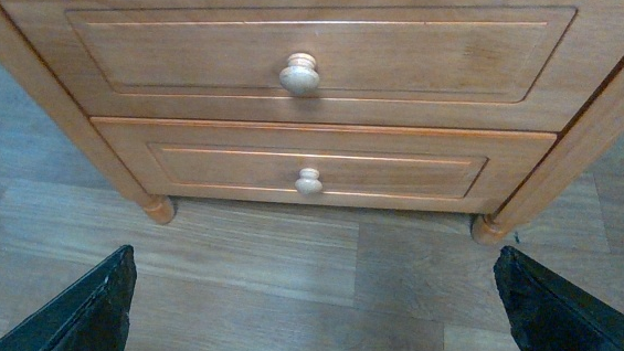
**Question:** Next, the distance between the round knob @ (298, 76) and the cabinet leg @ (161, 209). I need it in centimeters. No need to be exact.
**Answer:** 35 cm

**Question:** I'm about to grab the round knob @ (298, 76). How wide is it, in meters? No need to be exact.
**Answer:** 0.02 m

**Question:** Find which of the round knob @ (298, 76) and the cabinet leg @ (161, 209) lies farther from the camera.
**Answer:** the cabinet leg

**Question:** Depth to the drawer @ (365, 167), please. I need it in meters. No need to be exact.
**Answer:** 0.39 m

